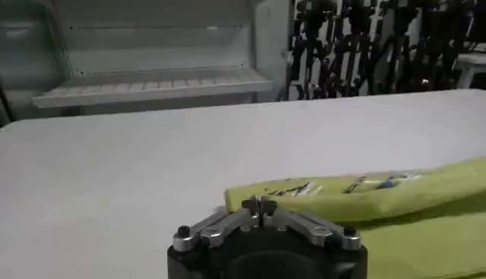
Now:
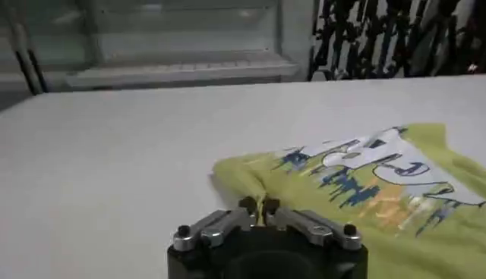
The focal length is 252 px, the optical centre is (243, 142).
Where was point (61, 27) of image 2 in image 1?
[24, 44]
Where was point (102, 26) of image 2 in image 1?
[70, 42]
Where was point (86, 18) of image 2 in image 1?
[51, 34]
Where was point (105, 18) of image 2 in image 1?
[73, 34]
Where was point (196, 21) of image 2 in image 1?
[170, 38]
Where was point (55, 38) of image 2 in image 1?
[18, 56]
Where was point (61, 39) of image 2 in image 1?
[24, 56]
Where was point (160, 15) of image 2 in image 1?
[133, 32]
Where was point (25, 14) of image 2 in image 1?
out of view
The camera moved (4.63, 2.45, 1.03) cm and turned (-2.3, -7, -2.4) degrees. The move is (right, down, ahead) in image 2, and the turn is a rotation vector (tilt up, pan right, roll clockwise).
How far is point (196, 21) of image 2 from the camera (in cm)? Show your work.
Match in image 1: (170, 38)
Lens distortion: small
With the camera's turn undone = (170, 38) rotated by (2.3, 7, 2.4) degrees = (206, 27)
Parallax in x = 206 - 196 = 10 px
Pixels from centre = 206 - 243 = -37 px
Depth = (focal length × move right - pixels from centre × move ahead) / parallax = (252 × 4.63 - (-37) × 1.03) / 10 = (1166.76 - (-38.11)) / 10 = 1204.87 / 10 = 120.5 cm
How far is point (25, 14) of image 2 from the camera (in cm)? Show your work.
Match in image 1: out of view, so can't triangulate
Depth ≈ 79.2 cm
